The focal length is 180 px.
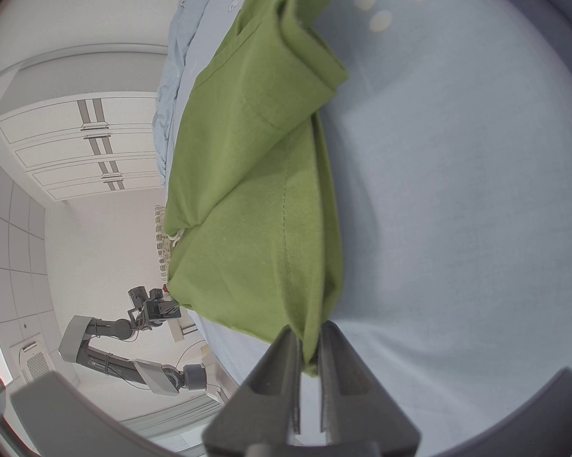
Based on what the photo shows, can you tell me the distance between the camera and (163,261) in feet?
1.657

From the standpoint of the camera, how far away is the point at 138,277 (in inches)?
102.98

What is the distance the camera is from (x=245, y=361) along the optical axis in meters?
0.232

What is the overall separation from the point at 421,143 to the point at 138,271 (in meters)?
3.634

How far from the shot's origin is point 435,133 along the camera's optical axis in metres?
0.040

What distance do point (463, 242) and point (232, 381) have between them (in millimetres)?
492

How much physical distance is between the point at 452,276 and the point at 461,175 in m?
0.030

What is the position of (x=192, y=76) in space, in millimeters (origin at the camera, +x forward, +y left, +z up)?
(301, 203, 316)

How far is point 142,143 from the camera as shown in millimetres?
1355

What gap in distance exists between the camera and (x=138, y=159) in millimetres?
1532

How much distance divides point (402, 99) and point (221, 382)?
61.1 cm

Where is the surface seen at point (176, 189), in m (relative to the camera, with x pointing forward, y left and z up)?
(0.216, 0.140, 0.049)

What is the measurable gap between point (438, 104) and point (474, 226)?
3.7cm

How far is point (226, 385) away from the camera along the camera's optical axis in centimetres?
36.7

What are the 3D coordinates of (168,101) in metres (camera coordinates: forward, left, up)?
(0.589, 0.483, 0.501)

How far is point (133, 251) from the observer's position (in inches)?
97.97

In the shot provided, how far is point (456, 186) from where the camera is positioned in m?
0.038
